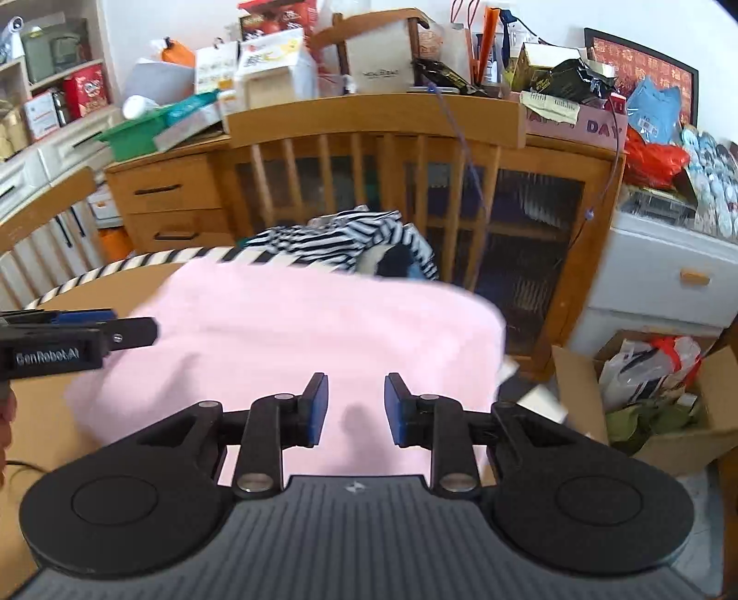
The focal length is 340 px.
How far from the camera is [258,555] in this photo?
0.127 ft

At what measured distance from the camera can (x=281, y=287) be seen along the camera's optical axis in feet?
0.836

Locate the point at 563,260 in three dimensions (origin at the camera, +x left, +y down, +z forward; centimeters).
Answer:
(-40.0, -9.2, 58.9)

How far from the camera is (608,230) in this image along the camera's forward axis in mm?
491

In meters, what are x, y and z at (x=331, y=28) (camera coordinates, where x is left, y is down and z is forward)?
(0.050, -0.494, 0.462)

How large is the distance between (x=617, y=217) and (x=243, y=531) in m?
0.695

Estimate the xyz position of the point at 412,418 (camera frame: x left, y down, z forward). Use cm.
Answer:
(-1.5, 3.2, 9.5)

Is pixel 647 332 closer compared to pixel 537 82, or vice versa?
pixel 537 82

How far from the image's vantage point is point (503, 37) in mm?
446

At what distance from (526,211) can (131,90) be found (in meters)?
0.926

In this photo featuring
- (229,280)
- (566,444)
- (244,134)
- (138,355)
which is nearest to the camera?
(566,444)

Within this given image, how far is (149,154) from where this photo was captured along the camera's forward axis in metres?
0.648

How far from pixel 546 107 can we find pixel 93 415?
0.614 m

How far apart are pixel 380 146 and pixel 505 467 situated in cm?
53.7

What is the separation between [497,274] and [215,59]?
0.825 metres

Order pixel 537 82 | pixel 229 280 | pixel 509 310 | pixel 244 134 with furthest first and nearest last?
1. pixel 509 310
2. pixel 244 134
3. pixel 537 82
4. pixel 229 280

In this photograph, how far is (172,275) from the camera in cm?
28.4

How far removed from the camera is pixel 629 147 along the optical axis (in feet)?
1.461

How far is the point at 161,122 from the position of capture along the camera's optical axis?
1.987 feet

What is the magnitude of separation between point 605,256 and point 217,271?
65.3cm

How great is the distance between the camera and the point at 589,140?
0.414 m

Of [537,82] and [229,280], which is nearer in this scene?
[229,280]
